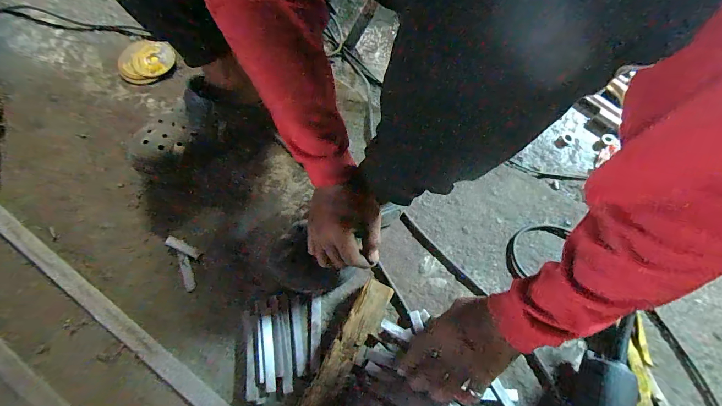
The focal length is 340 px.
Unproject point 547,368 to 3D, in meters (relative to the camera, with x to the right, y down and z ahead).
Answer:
(0.249, 0.221, 0.450)

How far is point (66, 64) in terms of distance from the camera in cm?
56.7

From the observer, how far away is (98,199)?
49.7cm

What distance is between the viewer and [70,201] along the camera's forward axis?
1.648 feet

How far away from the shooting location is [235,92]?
1.586 feet

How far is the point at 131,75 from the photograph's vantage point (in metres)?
0.561

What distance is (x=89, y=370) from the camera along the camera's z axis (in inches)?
16.29

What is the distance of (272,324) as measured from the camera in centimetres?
44.5

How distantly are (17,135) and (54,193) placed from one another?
116 millimetres

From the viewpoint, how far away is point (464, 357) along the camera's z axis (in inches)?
14.84

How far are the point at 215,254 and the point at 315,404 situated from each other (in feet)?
0.788

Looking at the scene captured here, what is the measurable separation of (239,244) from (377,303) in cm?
21.5

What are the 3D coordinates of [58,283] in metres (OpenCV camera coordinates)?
(-0.398, 0.106, 0.444)

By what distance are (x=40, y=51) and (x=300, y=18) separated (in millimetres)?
565

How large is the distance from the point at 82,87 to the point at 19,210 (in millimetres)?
213

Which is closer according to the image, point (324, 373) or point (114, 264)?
point (324, 373)

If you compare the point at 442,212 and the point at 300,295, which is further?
the point at 442,212

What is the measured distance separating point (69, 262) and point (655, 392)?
0.789 meters

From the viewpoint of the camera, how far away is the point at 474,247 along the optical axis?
51.2 cm

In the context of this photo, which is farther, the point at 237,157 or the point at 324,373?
the point at 237,157

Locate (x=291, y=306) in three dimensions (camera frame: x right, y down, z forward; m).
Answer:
(-0.094, 0.141, 0.457)
